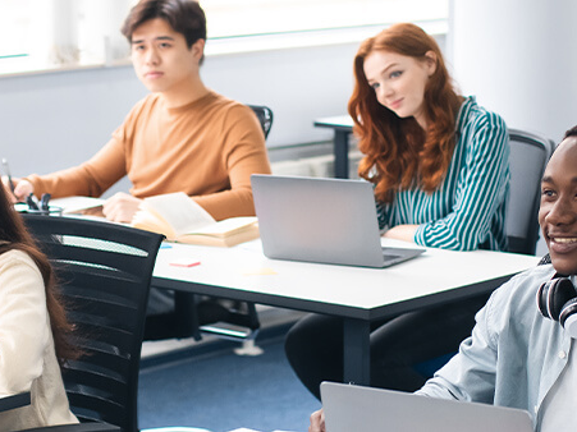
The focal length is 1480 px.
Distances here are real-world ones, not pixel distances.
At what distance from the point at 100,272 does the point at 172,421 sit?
165 cm

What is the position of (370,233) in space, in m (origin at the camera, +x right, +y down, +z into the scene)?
(0.17, 0.04, 3.16)

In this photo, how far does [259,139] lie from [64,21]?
1.04 meters

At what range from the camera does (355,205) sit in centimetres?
311

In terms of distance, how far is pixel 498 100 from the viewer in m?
4.98

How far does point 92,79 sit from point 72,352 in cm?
252

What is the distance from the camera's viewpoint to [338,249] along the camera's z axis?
322 centimetres

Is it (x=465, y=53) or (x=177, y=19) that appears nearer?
(x=177, y=19)

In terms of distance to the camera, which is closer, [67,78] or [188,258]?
[188,258]

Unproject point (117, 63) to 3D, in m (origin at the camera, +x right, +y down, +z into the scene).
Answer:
(-0.57, -0.51, 4.88)

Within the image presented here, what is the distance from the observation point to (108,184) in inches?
173

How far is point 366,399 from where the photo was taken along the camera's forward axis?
170 cm

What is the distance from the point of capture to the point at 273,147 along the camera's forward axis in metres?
5.41

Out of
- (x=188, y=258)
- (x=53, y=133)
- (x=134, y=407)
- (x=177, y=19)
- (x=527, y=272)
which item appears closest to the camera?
(x=527, y=272)

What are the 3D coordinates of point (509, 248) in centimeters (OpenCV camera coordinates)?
(54, 8, 364)

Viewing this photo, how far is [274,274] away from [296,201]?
168 mm

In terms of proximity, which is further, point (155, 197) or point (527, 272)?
point (155, 197)

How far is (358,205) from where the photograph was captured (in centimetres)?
310

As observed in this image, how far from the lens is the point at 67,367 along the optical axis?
2.69 meters

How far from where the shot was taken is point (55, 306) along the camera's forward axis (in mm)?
2406

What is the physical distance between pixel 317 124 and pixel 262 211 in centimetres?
219

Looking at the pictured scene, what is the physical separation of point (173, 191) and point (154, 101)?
0.31m

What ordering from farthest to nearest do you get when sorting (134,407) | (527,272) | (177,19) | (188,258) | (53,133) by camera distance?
(53,133) → (177,19) → (188,258) → (134,407) → (527,272)
